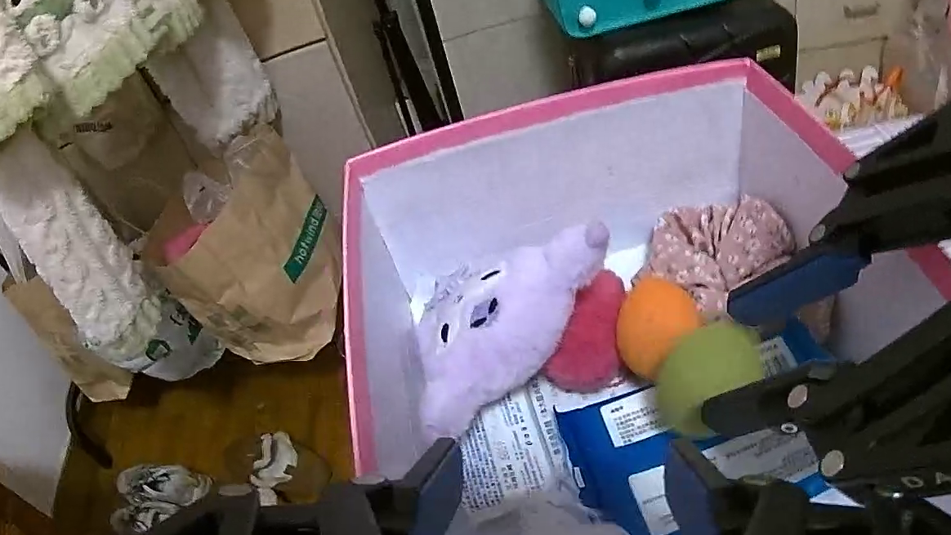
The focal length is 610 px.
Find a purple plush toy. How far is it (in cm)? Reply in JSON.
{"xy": [502, 329], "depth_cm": 24.3}
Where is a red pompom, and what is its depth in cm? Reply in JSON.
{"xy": [588, 341], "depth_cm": 27.4}
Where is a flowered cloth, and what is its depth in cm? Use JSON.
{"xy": [723, 235], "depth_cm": 30.2}
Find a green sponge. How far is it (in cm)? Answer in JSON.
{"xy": [707, 378], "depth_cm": 21.4}
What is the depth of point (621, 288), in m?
0.289
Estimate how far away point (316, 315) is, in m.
0.990
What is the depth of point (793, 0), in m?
1.024
